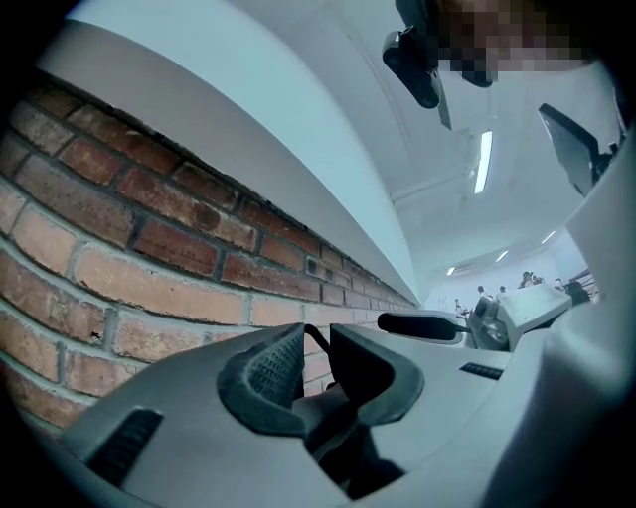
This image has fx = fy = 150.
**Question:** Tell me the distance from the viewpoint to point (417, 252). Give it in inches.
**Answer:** 116.6 inches

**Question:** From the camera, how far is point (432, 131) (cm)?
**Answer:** 129.2 centimetres

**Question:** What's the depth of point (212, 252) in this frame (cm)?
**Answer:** 18.6 centimetres

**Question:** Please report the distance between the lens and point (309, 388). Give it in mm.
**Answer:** 241 millimetres

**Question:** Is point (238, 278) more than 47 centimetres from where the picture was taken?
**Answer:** no

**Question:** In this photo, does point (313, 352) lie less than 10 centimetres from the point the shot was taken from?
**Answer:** no

